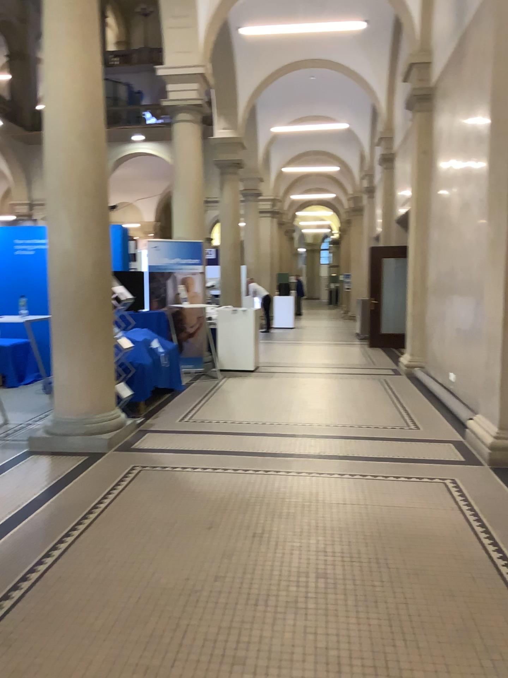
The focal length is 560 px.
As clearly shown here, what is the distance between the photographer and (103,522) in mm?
3324

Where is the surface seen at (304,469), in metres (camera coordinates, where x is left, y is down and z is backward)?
(-0.39, 1.04, -4.24)

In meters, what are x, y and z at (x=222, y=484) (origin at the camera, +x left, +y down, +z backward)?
(0.21, 1.07, -3.92)

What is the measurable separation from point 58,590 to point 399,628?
153cm

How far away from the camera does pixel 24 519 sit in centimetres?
337

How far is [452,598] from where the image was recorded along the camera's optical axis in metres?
2.50

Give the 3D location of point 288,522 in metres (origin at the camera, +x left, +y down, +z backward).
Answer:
(-0.21, 1.12, -3.31)

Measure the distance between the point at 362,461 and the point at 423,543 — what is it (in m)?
1.39

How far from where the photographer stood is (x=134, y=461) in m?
4.43

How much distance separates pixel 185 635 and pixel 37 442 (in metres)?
2.96

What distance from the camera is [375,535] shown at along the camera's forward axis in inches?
123

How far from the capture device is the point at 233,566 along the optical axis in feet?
9.18

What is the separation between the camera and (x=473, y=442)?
474 cm

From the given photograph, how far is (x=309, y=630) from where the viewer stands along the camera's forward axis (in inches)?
90.8

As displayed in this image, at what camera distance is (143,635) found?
227cm
